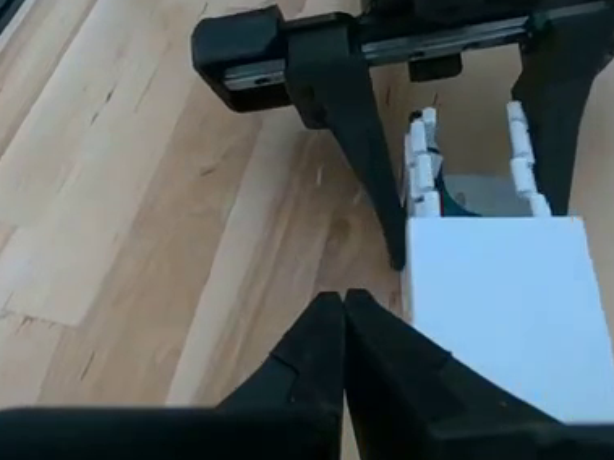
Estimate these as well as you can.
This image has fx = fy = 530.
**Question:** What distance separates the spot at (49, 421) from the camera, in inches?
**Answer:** 1.4 inches

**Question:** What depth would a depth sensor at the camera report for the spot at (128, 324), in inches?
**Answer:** 8.2 inches

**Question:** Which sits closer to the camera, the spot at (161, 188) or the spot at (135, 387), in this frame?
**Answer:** the spot at (135, 387)

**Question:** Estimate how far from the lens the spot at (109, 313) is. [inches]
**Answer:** 8.4 inches

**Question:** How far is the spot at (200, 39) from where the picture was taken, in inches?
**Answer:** 7.8 inches

